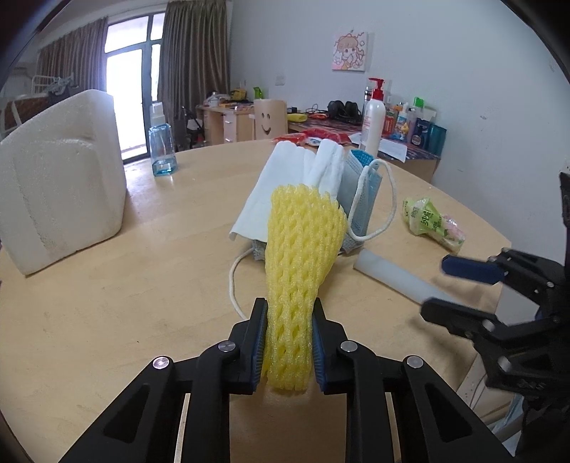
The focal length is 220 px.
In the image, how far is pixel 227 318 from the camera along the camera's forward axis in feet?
0.440

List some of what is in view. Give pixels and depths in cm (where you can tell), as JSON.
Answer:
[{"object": "round wooden table", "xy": [107, 321], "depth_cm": 11.5}, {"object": "white foam box", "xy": [61, 185]}, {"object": "blue spray bottle", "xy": [162, 146], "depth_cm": 29.2}, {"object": "yellow foam net sleeve", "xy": [303, 249]}]

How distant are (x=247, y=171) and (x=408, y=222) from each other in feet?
0.819

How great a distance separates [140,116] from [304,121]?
3177 mm

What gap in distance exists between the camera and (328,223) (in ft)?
0.405

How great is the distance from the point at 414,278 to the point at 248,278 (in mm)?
134

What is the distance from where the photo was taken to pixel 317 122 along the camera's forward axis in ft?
2.962

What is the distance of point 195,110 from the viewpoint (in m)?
2.633

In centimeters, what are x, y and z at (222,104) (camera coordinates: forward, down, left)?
(199.7, -161.0, 71.3)

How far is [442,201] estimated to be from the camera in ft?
1.077

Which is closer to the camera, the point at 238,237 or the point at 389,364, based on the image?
the point at 389,364

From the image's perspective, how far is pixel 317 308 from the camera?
10.6 centimetres

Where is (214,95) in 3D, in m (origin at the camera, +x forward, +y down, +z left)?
(2.286, -2.034, 0.957)

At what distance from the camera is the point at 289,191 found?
0.133 metres

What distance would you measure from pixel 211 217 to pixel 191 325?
130mm

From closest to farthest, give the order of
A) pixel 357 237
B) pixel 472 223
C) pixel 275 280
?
pixel 275 280
pixel 357 237
pixel 472 223

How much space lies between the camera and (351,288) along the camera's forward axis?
161mm

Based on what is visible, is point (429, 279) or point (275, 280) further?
point (429, 279)
